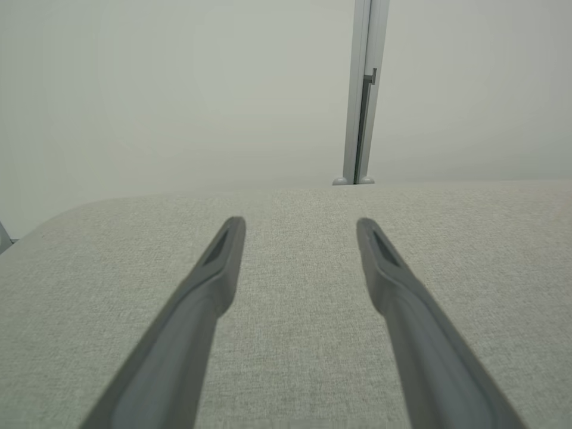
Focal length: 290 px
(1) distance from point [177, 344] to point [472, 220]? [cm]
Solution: Approximately 36.3 centimeters
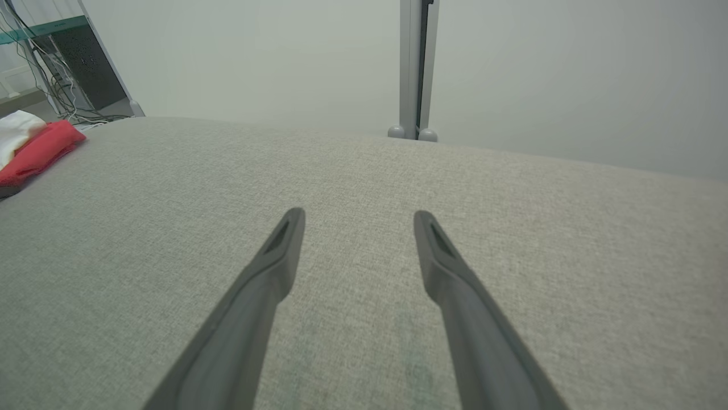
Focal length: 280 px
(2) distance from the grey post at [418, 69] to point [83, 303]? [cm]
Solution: Approximately 57.3 centimeters
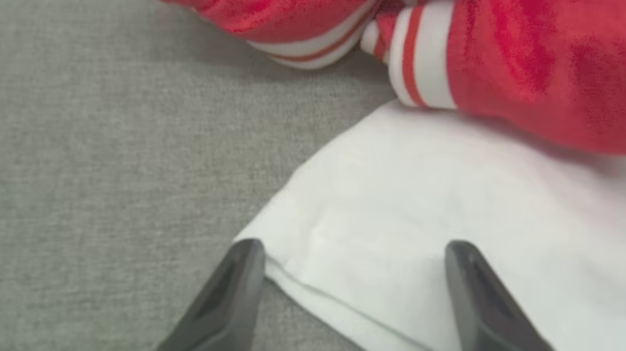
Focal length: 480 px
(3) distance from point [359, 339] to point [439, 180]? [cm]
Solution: Approximately 4.7 centimeters
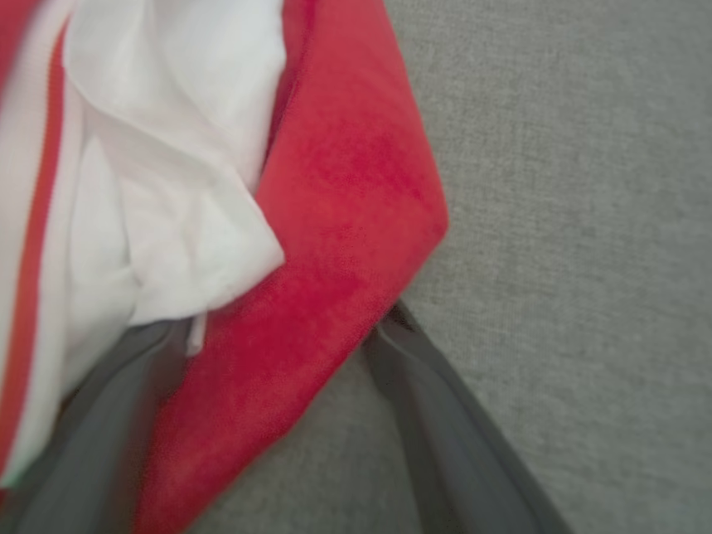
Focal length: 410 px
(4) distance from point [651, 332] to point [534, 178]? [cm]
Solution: Approximately 4.6 centimeters
